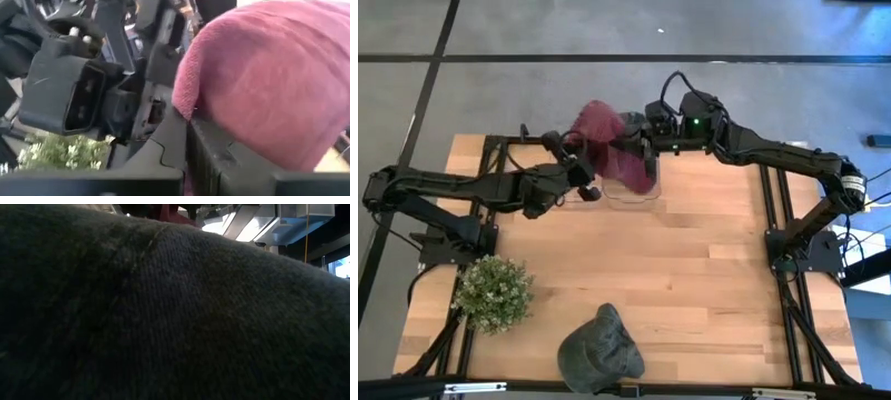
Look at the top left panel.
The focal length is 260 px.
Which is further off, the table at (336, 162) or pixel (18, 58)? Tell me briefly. Probably the table at (336, 162).
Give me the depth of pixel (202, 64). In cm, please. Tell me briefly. It's roughly 10.2 cm from the lens.
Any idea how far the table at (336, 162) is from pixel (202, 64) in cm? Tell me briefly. I get 52.0 cm.
